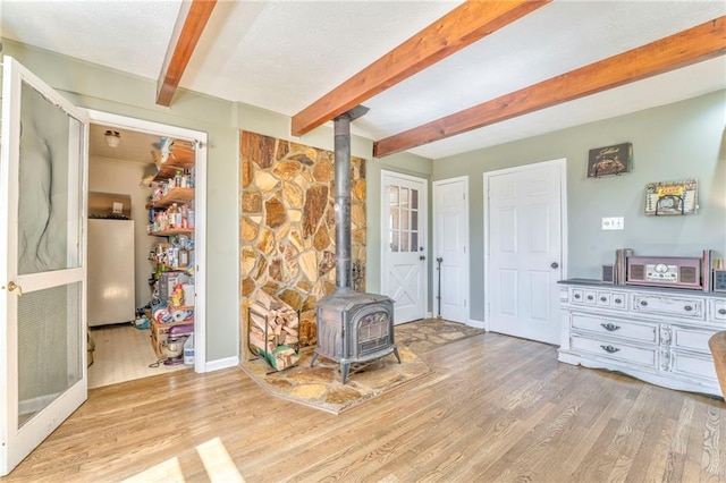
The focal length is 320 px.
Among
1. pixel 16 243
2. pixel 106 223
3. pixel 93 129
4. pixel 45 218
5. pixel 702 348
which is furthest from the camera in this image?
pixel 106 223

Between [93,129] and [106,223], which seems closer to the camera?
[93,129]

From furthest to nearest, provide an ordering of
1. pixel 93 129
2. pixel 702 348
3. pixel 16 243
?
pixel 93 129
pixel 702 348
pixel 16 243

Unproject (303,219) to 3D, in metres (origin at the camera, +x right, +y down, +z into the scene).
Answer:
(-0.67, -0.25, 3.64)

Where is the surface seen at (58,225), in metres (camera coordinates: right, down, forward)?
(-2.07, -0.11, 2.20)

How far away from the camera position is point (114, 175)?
4.80 meters

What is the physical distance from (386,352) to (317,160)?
7.39 feet

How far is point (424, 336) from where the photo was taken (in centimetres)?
410

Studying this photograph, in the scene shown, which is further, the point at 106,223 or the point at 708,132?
the point at 106,223

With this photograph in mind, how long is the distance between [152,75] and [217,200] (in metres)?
1.12

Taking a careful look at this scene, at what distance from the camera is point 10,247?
1.72 meters

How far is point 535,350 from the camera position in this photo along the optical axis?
11.8 ft

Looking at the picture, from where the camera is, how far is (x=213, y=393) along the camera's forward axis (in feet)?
8.43

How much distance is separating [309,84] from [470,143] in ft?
8.03

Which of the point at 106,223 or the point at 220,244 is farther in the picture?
the point at 106,223

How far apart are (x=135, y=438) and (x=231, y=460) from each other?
70 cm

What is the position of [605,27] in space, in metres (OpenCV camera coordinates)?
(1.52, -1.34, 2.02)

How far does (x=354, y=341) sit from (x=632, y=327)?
2.48 metres

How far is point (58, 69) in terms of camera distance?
7.77 feet

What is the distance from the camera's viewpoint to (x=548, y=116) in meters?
3.40

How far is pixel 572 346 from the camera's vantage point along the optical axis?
10.6ft

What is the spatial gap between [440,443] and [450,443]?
0.06 metres

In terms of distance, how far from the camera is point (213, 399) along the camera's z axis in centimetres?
248
